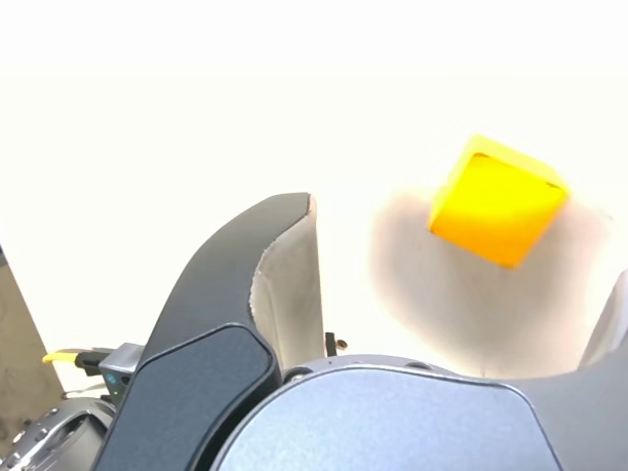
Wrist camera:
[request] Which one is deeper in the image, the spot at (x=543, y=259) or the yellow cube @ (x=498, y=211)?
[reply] the spot at (x=543, y=259)
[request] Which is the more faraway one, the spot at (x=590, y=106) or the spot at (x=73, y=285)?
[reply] the spot at (x=73, y=285)
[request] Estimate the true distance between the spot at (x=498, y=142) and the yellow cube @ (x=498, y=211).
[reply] ~45 millimeters
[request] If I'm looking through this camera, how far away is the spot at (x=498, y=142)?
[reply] ~188 millimeters
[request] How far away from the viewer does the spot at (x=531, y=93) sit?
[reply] ~176 millimeters
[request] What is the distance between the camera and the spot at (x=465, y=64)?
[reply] ~179 millimeters
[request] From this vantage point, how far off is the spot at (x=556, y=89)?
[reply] ~172 millimeters
